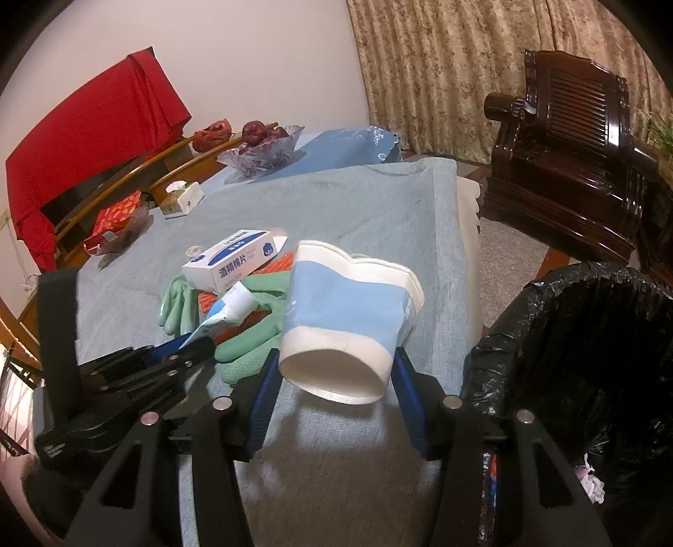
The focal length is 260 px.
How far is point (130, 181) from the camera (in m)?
0.936
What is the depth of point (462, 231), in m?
0.256
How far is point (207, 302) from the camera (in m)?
0.240
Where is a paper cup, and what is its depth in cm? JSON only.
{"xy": [351, 310], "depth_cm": 11.5}
